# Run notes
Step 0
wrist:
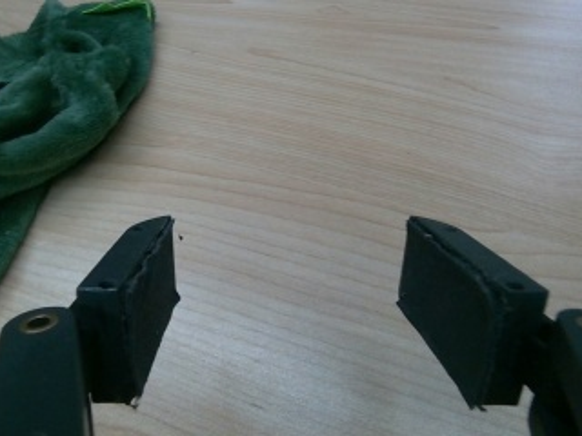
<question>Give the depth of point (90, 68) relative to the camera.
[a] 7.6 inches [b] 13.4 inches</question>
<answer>[a]</answer>
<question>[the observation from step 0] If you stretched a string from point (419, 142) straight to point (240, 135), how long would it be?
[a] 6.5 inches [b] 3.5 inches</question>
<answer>[b]</answer>
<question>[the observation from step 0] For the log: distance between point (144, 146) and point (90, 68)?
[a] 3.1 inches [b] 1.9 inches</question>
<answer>[b]</answer>
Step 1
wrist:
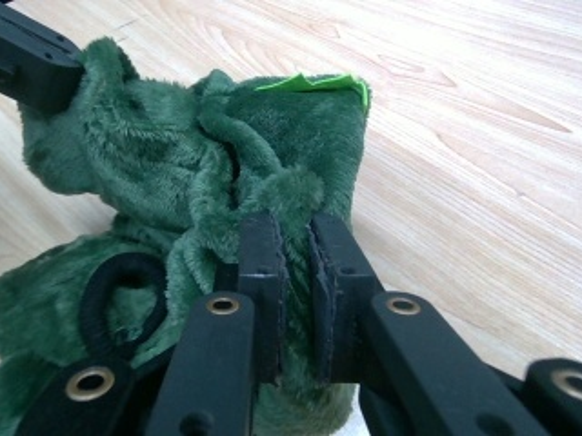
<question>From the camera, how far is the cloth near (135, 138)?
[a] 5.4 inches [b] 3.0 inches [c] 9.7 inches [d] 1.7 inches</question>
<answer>[a]</answer>
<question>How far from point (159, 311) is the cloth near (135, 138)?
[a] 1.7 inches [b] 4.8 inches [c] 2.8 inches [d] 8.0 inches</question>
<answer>[c]</answer>
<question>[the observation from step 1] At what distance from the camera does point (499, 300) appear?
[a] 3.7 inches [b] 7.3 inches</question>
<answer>[b]</answer>
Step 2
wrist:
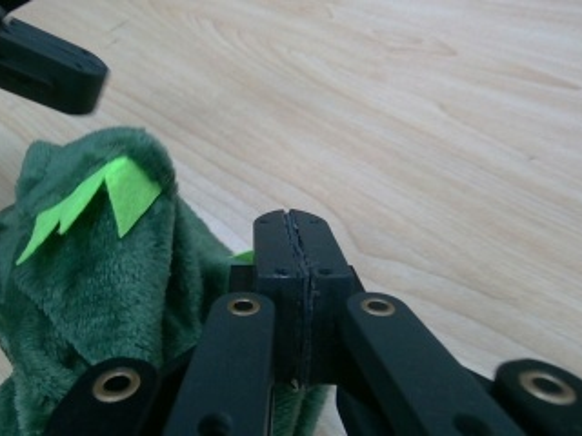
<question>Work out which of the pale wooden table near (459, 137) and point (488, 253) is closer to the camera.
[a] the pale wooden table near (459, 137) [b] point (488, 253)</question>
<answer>[b]</answer>
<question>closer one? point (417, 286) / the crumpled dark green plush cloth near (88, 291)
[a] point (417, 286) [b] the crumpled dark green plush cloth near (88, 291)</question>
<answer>[b]</answer>
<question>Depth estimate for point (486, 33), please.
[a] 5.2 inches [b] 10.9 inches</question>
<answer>[b]</answer>
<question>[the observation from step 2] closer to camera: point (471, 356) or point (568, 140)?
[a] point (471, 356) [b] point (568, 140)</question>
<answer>[a]</answer>
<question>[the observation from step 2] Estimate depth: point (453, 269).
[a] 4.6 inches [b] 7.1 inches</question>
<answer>[b]</answer>
